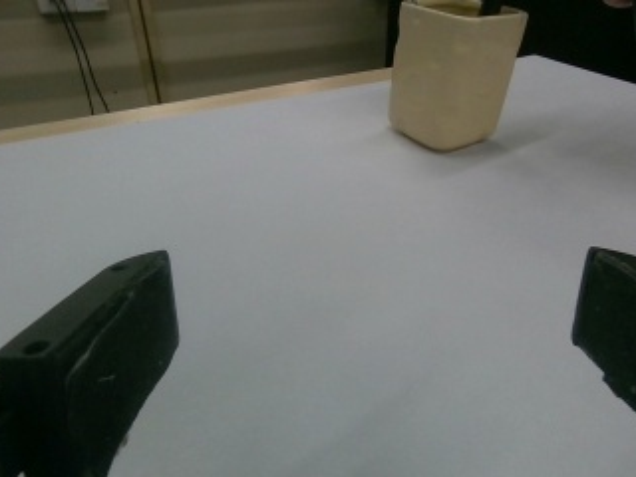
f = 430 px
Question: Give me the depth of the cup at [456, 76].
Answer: about 33.0 centimetres

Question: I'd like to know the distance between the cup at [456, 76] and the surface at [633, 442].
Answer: about 26.4 centimetres

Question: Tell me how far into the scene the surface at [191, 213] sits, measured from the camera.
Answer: about 29.1 centimetres

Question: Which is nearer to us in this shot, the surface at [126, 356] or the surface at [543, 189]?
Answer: the surface at [126, 356]

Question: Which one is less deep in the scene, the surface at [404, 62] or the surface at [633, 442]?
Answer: the surface at [633, 442]

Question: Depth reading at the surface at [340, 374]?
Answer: about 19.3 centimetres

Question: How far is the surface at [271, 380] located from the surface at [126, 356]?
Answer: about 12.3 centimetres

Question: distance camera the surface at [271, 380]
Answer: about 19.0 centimetres

